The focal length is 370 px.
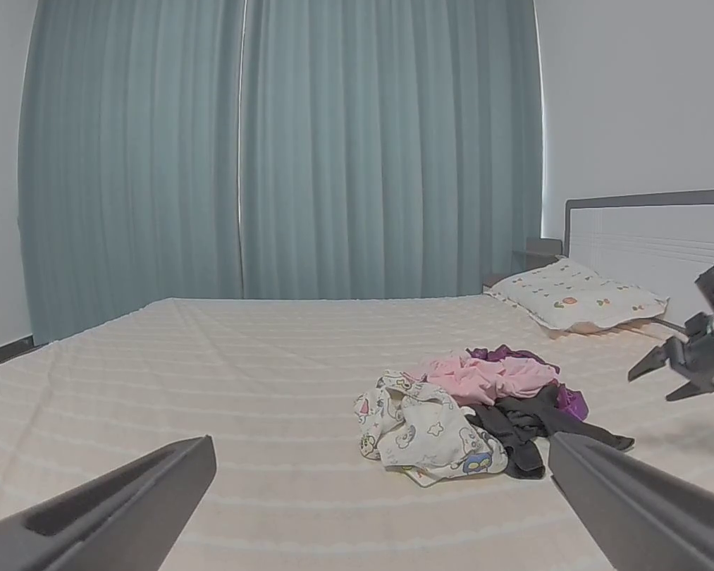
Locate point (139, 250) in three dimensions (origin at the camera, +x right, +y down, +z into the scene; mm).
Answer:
(-1293, -193, 1993)

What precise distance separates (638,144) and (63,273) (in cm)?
314.8

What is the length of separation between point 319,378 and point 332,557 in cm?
48.5

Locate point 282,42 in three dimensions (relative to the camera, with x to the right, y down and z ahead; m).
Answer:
(-0.423, -1.326, 1.754)

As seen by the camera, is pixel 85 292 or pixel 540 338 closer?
pixel 540 338

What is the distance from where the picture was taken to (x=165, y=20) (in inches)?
67.67

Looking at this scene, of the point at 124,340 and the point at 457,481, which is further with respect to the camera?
the point at 124,340

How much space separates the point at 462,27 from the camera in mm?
1729

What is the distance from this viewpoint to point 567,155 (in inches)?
62.76

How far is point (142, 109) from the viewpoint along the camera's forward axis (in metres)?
1.83

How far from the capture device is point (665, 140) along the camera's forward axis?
0.93 meters

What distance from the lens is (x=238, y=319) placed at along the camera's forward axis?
1.34m

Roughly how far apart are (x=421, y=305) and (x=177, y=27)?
81.66 inches

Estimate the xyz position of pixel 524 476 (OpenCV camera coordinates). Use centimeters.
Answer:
(23.1, 27.2, 45.6)

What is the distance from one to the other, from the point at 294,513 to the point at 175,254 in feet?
6.22

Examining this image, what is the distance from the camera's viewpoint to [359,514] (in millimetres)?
422

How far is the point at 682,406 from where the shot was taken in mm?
545

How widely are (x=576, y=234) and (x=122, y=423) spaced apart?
1783mm

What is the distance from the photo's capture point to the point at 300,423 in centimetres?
64.3

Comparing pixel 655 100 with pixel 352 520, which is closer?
pixel 352 520

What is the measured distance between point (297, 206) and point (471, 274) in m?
1.03

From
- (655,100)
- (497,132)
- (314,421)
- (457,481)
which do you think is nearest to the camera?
(457,481)

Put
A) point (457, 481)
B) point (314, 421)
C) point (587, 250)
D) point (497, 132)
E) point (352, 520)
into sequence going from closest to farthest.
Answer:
1. point (352, 520)
2. point (457, 481)
3. point (314, 421)
4. point (587, 250)
5. point (497, 132)
